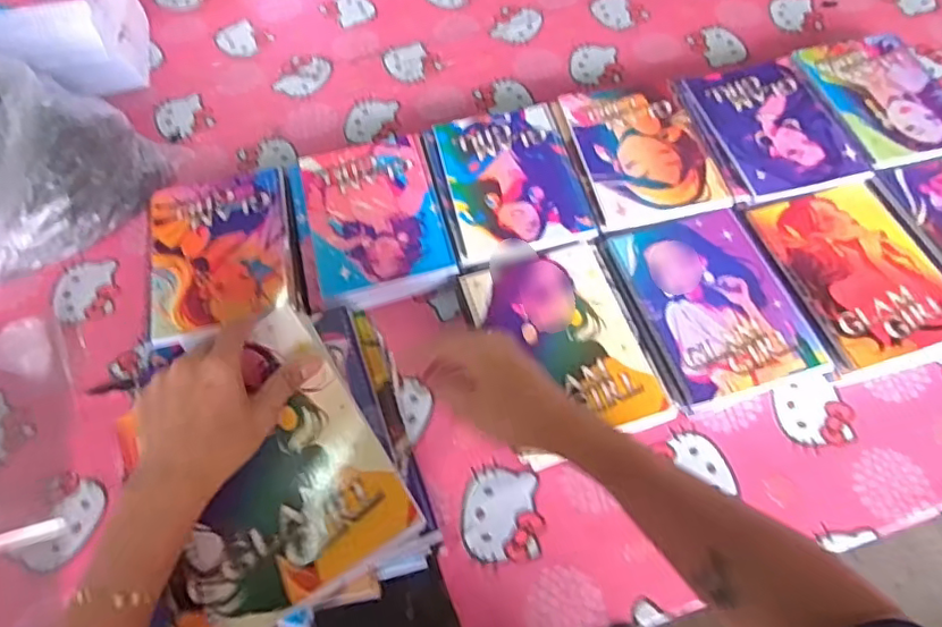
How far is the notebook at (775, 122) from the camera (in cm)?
76.8
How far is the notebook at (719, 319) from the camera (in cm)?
66.2
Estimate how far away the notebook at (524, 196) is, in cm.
73.8
